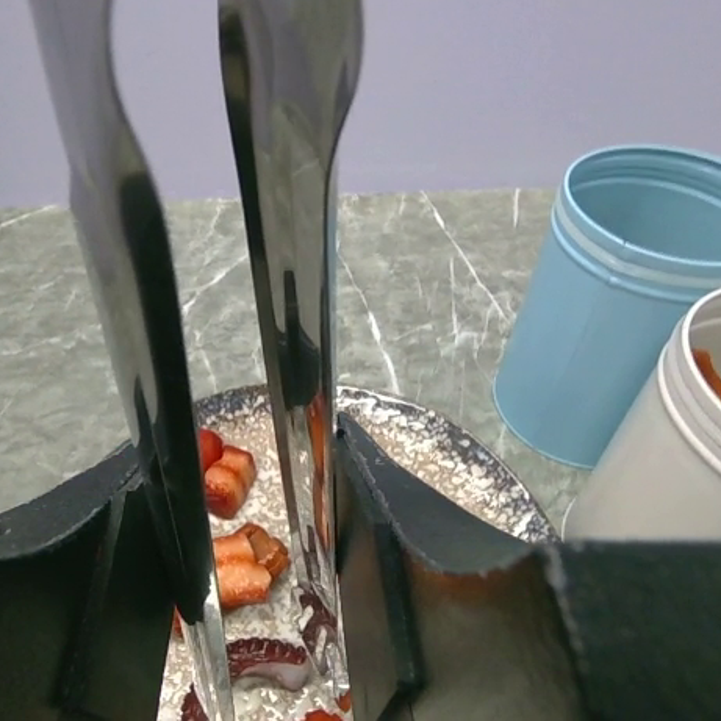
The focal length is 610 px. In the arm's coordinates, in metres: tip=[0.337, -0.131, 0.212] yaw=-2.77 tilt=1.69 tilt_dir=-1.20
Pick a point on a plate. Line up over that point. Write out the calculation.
Plate: at (460, 460)
Where the gripper would land: (270, 673)
Error right in the picture: about 0.106 m
Error up in the picture: about 0.116 m
Picture right, in the arm's axes = (cos(yaw), sin(yaw)) = (cos(-2.77), sin(-2.77)) = (-0.932, -0.363)
Picture up, in the arm's axes = (-sin(yaw), cos(yaw)) = (0.363, -0.932)
Move = error right * picture right + error up * picture up = 0.106 * (-0.932, -0.363) + 0.116 * (0.363, -0.932) = (-0.057, -0.147) m
New position = tip + move = (0.337, -0.131) + (-0.057, -0.147) = (0.280, -0.278) m
Length of the move = sqrt((-0.057)^2 + (-0.147)^2) = 0.158 m
Lined up before moving (within 0.02 m)? 0.158 >= 0.02, so no
